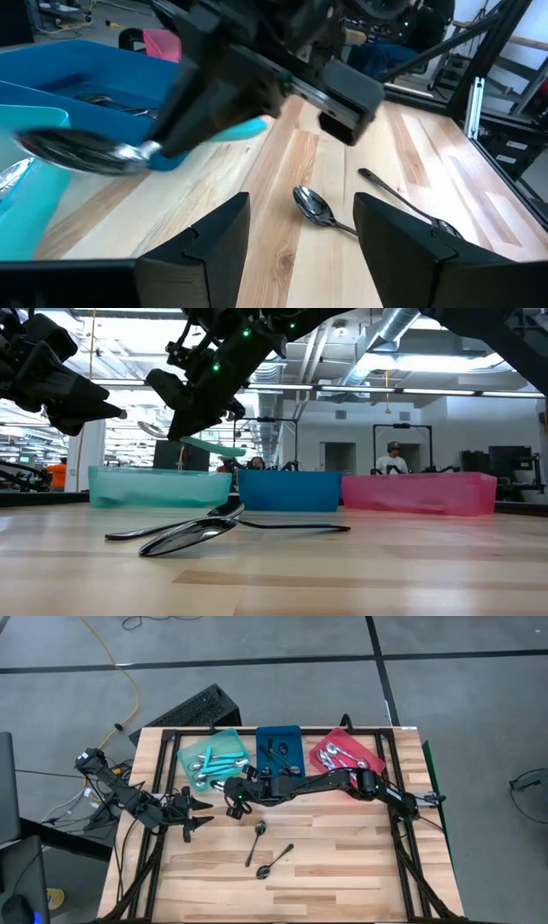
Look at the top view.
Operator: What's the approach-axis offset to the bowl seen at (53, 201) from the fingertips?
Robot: Approximately 0.107 meters.
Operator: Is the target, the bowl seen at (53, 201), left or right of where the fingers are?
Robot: Left.
